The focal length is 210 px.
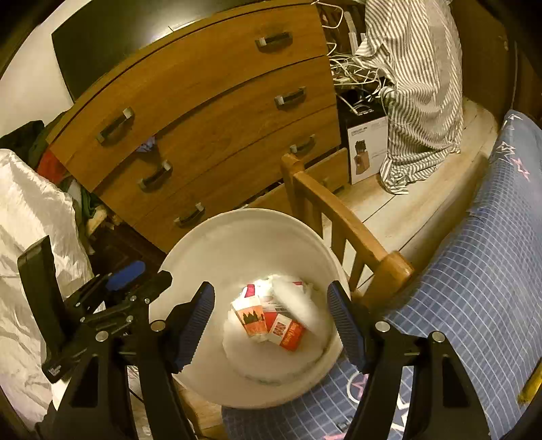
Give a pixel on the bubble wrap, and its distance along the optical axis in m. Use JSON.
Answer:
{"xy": [298, 304], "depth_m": 0.322}

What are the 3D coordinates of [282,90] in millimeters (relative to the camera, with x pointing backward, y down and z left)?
(-446, -360, -29)

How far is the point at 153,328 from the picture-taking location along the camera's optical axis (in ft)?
0.23

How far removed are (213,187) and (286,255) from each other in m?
0.35

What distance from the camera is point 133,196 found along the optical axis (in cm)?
44.6

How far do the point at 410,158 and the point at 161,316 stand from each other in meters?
1.03

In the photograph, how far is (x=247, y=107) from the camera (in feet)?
1.45

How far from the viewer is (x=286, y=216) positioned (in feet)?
0.77

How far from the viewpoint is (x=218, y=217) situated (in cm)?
26.0

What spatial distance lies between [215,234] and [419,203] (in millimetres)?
841

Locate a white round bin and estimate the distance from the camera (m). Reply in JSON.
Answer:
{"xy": [243, 226], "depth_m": 0.273}

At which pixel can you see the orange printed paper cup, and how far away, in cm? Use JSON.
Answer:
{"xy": [251, 318], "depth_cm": 33.5}

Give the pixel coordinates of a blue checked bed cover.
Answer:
(473, 287)

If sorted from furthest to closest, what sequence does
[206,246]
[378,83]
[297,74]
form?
[378,83] → [297,74] → [206,246]

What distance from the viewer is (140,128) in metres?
0.34

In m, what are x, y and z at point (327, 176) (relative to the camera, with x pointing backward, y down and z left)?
(-0.725, -0.199, -0.207)

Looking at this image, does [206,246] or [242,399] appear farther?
[206,246]

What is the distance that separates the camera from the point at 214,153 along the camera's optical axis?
0.49m

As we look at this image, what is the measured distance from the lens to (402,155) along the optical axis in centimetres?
74.8

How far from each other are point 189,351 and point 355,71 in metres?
0.86
